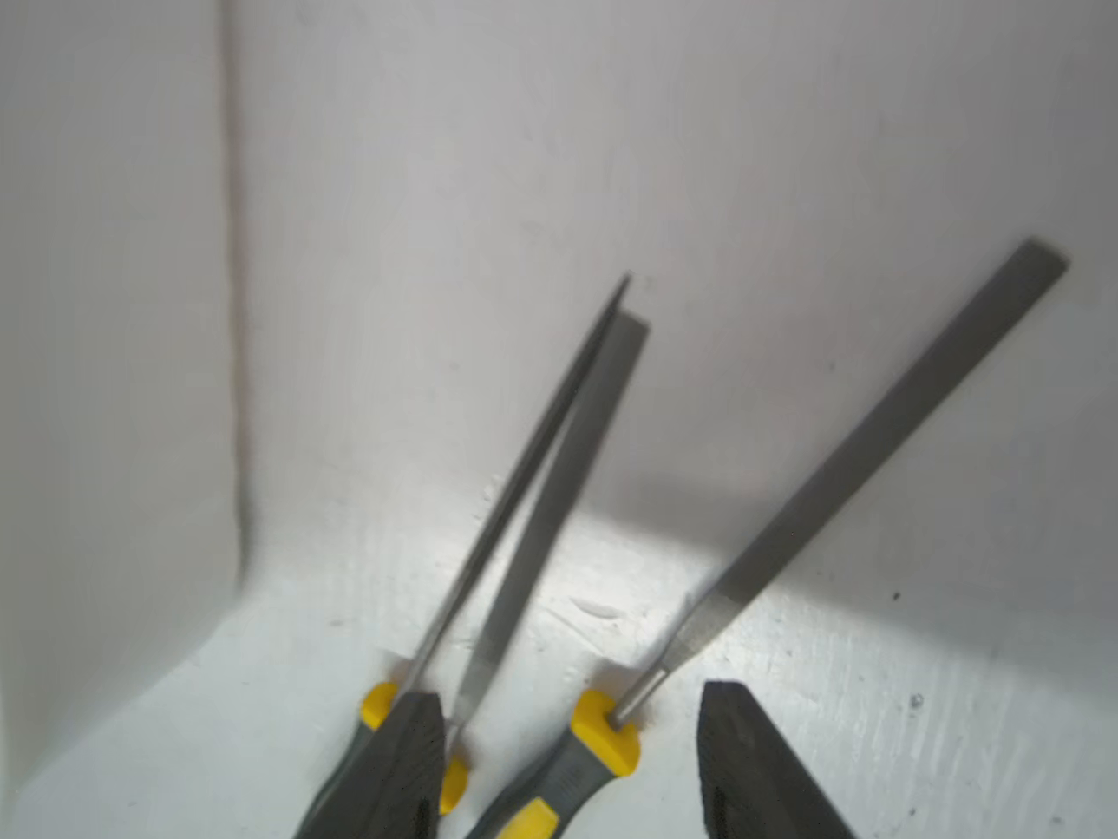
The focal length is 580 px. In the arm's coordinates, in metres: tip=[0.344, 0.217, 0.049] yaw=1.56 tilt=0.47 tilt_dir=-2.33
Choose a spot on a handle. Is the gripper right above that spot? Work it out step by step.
Handle: pixel (559, 784)
Where the gripper would land: (596, 598)
Error right in the picture ≈ -0.006 m
Error up in the picture ≈ -0.038 m
Picture right, in the arm's axes = (cos(yaw), sin(yaw)) = (cos(1.56), sin(1.56)) = (0.011, 1.000)
Picture up, in the arm's axes = (-sin(yaw), cos(yaw)) = (-1.000, 0.011)
Move = error right * picture right + error up * picture up = -0.006 * (0.011, 1.000) + (-0.038) * (-1.000, 0.011) = (0.038, -0.006) m
New position = tip + move = (0.344, 0.217) + (0.038, -0.006) = (0.382, 0.211) m
Length of the move = sqrt(0.038^2 + (-0.006)^2) = 0.038 m
Lined up (within 0.02 m)? 0.038 >= 0.02, so no
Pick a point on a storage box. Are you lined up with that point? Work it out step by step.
Storage box: pixel (62, 283)
Where the gripper would land: (596, 598)
Error right in the picture ≈ -0.087 m
Error up in the picture ≈ 0.063 m
Picture right, in the arm's axes = (cos(yaw), sin(yaw)) = (cos(1.56), sin(1.56)) = (0.011, 1.000)
Picture up, in the arm's axes = (-sin(yaw), cos(yaw)) = (-1.000, 0.011)
Move = error right * picture right + error up * picture up = -0.087 * (0.011, 1.000) + 0.063 * (-1.000, 0.011) = (-0.064, -0.086) m
New position = tip + move = (0.344, 0.217) + (-0.064, -0.086) = (0.280, 0.131) m
Length of the move = sqrt((-0.064)^2 + (-0.086)^2) = 0.107 m
Lined up (within 0.02 m)? 0.107 >= 0.02, so no
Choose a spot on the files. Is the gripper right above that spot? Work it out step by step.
Files: pixel (859, 446)
Where the gripper would land: (596, 598)
Error right in the picture ≈ 0.047 m
Error up in the picture ≈ 0.038 m
Picture right, in the arm's axes = (cos(yaw), sin(yaw)) = (cos(1.56), sin(1.56)) = (0.011, 1.000)
Picture up, in the arm's axes = (-sin(yaw), cos(yaw)) = (-1.000, 0.011)
Move = error right * picture right + error up * picture up = 0.047 * (0.011, 1.000) + 0.038 * (-1.000, 0.011) = (-0.037, 0.047) m
New position = tip + move = (0.344, 0.217) + (-0.037, 0.047) = (0.307, 0.264) m
Length of the move = sqrt((-0.037)^2 + 0.047^2) = 0.060 m
Lined up (within 0.02 m)? 0.060 >= 0.02, so no
